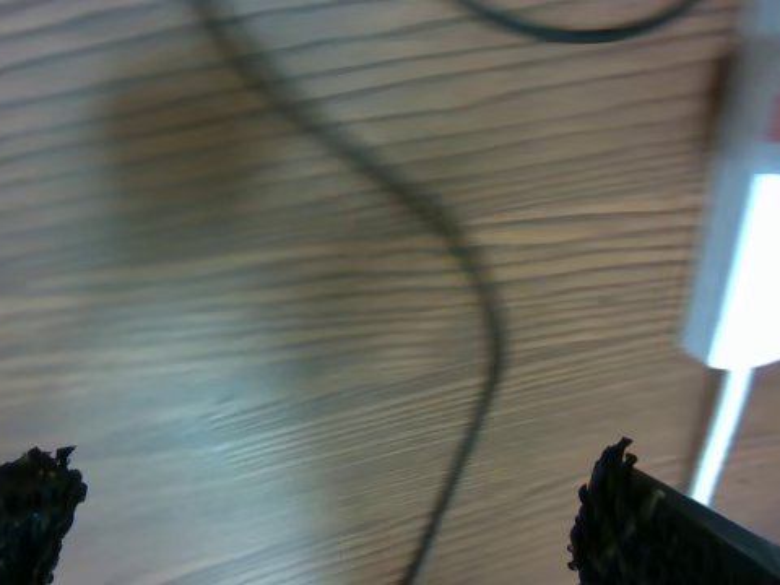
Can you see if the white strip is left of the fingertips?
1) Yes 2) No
2) No
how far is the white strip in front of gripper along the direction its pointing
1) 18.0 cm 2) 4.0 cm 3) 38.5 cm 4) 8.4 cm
1) 18.0 cm
